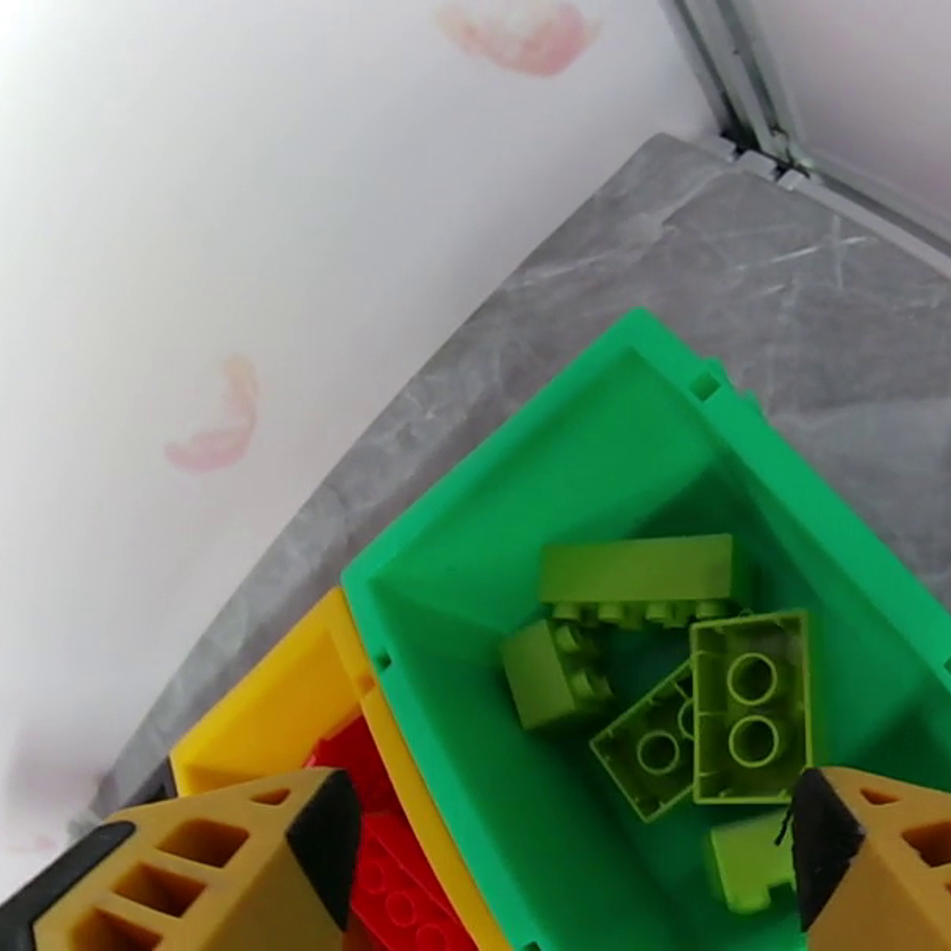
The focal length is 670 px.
In the wrist camera image, pointing straight at the green bin @ (601, 421) requires the gripper to move up.
Looking down the gripper's axis, the fingertips are behind the green bin @ (601, 421) by 5 in.
